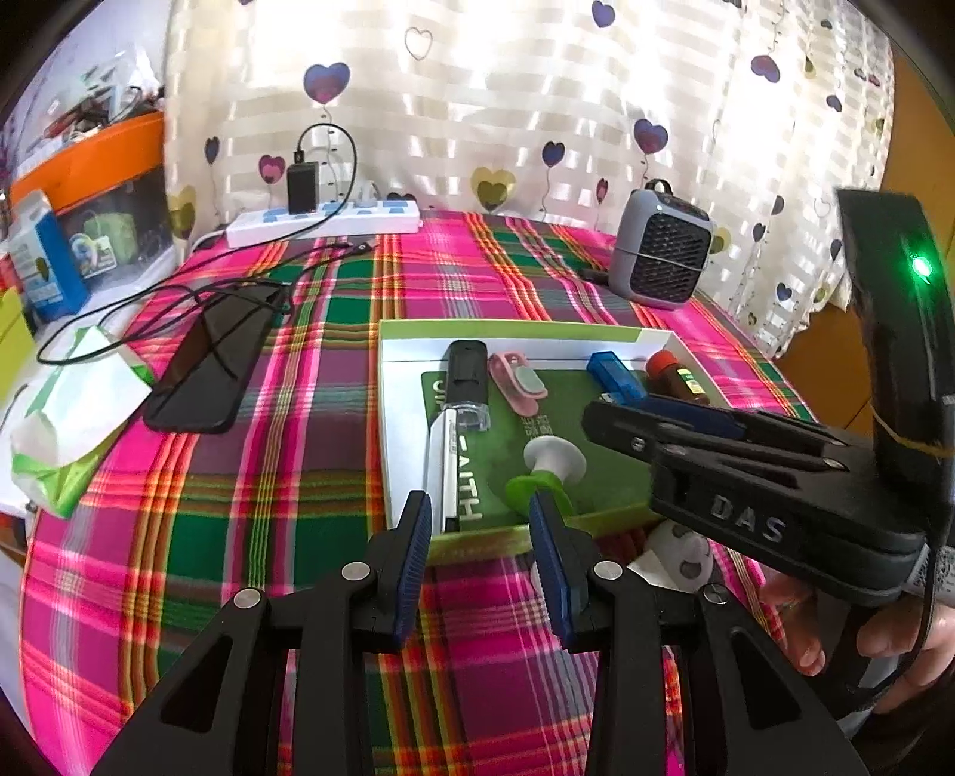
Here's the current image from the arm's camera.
Prompt: Between the pink clip and the red cap at [661, 359], which has the smaller pixel column number, counting from the image's left edge: the red cap at [661, 359] or the pink clip? Answer in JSON.
Response: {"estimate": "the pink clip"}

Prompt: To get the red cap at [661, 359] centred in the shot as soon as possible, should the camera turn right or left? Answer in JSON.
Response: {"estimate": "right"}

